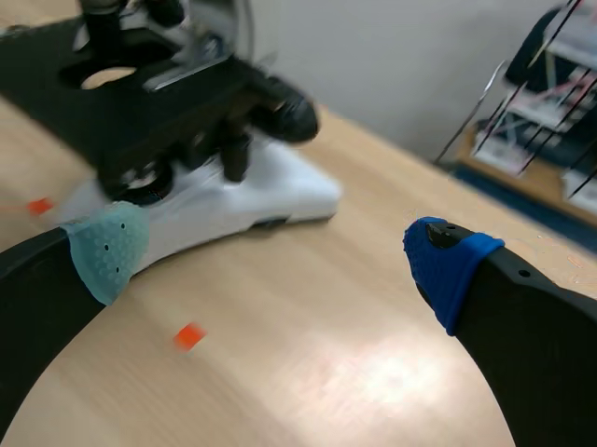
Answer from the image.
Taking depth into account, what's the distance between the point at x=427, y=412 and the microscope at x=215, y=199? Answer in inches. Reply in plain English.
Measured in 3D, the distance from the point at x=427, y=412 to the microscope at x=215, y=199 is 10.6 inches.
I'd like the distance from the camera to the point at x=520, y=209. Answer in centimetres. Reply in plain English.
The depth of the point at x=520, y=209 is 104.3 centimetres.
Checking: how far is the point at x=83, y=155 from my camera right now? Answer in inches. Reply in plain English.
The z-distance from the camera to the point at x=83, y=155 is 7.5 inches.
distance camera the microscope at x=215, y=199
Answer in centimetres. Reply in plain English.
The camera sees the microscope at x=215, y=199 at a depth of 34.4 centimetres.
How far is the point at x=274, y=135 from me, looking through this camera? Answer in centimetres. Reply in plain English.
The point at x=274, y=135 appears at a camera distance of 31.4 centimetres.
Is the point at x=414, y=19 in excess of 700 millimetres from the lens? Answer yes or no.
yes
